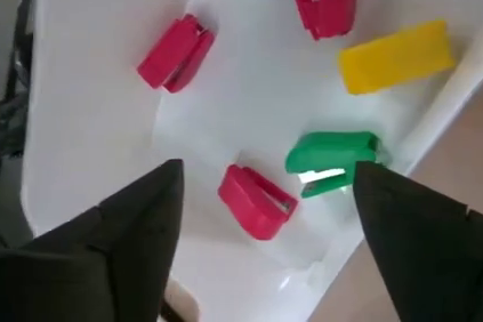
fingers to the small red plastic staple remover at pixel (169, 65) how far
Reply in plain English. Distance from the fingertips to the small red plastic staple remover at pixel (169, 65): 9.9 cm.
